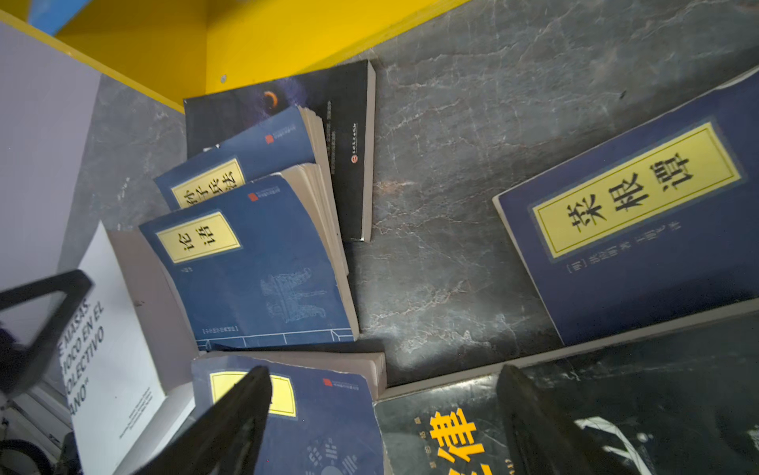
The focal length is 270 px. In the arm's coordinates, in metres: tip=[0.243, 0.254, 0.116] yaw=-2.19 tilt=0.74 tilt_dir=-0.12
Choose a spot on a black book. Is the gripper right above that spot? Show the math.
Black book: at (336, 91)
Going straight down, the gripper lands at: (439, 328)
Error right in the image ≈ -0.080 m
Error up in the image ≈ 0.186 m
Image right, in the arm's axes = (cos(yaw), sin(yaw)) = (cos(-2.19), sin(-2.19)) = (-0.580, -0.814)
Image up, in the arm's axes = (-sin(yaw), cos(yaw)) = (0.814, -0.580)
Move = error right × image right + error up × image up = -0.080 × (-0.580, -0.814) + 0.186 × (0.814, -0.580) = (0.198, -0.043) m
Target = tip + move = (0.243, 0.254) + (0.198, -0.043) = (0.441, 0.211) m
Distance to move = √(0.198² + (-0.043)²) = 0.203 m
Lined up (within 0.02 m)? 0.203 ≥ 0.02, so no
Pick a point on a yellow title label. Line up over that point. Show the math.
Yellow title label: at (689, 167)
Going straight down, the gripper lands at: (439, 328)
Error right in the image ≈ 0.135 m
Error up in the image ≈ 0.086 m
Image right, in the arm's axes = (cos(yaw), sin(yaw)) = (cos(-2.19), sin(-2.19)) = (-0.580, -0.814)
Image up, in the arm's axes = (-sin(yaw), cos(yaw)) = (0.814, -0.580)
Move = error right × image right + error up × image up = 0.135 × (-0.580, -0.814) + 0.086 × (0.814, -0.580) = (-0.008, -0.160) m
Target = tip + move = (0.243, 0.254) + (-0.008, -0.160) = (0.235, 0.094) m
Distance to move = √((-0.008)² + (-0.160)²) = 0.160 m
Lined up to begin with (within 0.02 m)? 0.160 ≥ 0.02, so no
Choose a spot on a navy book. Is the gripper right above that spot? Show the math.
Navy book: at (633, 226)
Going straight down, the gripper lands at: (439, 328)
Error right in the image ≈ 0.110 m
Error up in the image ≈ 0.060 m
Image right, in the arm's axes = (cos(yaw), sin(yaw)) = (cos(-2.19), sin(-2.19)) = (-0.580, -0.814)
Image up, in the arm's axes = (-sin(yaw), cos(yaw)) = (0.814, -0.580)
Move = error right × image right + error up × image up = 0.110 × (-0.580, -0.814) + 0.060 × (0.814, -0.580) = (-0.015, -0.124) m
Target = tip + move = (0.243, 0.254) + (-0.015, -0.124) = (0.228, 0.130) m
Distance to move = √((-0.015)² + (-0.124)²) = 0.125 m
Lined up (within 0.02 m)? 0.125 ≥ 0.02, so no
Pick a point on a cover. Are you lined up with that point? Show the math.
Cover: at (238, 248)
Going straight down, the gripper lands at: (439, 328)
Error right in the image ≈ -0.156 m
Error up in the image ≈ 0.057 m
Image right, in the arm's axes = (cos(yaw), sin(yaw)) = (cos(-2.19), sin(-2.19)) = (-0.580, -0.814)
Image up, in the arm's axes = (-sin(yaw), cos(yaw)) = (0.814, -0.580)
Move = error right × image right + error up × image up = -0.156 × (-0.580, -0.814) + 0.057 × (0.814, -0.580) = (0.137, 0.094) m
Target = tip + move = (0.243, 0.254) + (0.137, 0.094) = (0.380, 0.348) m
Distance to move = √(0.137² + 0.094²) = 0.166 m
Lined up (within 0.02 m)? 0.166 ≥ 0.02, so no
